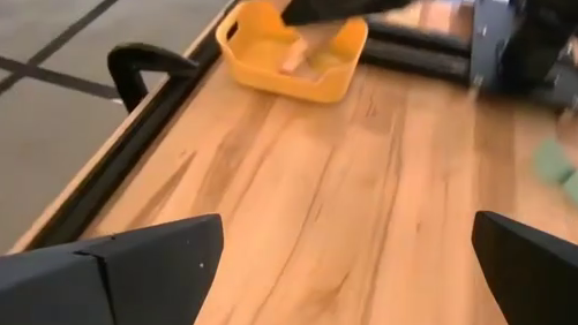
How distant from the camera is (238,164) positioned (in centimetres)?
36.9

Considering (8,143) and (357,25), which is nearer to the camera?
(357,25)

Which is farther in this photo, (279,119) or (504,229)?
(279,119)

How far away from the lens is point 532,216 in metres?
0.328

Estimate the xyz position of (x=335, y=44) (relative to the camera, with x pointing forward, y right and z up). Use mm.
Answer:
(436, 55, 138)

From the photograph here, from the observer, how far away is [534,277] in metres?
0.077

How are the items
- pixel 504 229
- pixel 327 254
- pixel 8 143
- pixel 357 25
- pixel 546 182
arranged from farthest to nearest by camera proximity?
1. pixel 8 143
2. pixel 357 25
3. pixel 546 182
4. pixel 327 254
5. pixel 504 229

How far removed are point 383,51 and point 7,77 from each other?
185.3 cm

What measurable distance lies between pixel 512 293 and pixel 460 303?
22.9 cm

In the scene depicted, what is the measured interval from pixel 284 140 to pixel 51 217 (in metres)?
0.215

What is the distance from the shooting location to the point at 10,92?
1.648 meters

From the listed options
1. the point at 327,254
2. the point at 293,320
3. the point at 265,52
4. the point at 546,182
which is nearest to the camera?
the point at 293,320

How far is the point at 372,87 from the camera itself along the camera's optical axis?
438 millimetres

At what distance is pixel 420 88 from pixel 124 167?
333 millimetres

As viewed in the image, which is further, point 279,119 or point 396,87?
point 396,87

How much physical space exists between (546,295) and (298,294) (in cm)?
23.4

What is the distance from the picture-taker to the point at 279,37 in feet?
1.503

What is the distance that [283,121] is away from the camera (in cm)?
40.4

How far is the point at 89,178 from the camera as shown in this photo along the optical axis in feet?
1.127

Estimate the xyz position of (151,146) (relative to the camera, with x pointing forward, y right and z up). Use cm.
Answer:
(38.3, -13.7, 1.5)

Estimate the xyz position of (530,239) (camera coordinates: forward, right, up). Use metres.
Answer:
(0.080, 0.054, -0.017)

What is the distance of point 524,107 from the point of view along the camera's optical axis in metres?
0.415

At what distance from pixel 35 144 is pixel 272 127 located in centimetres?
142.0
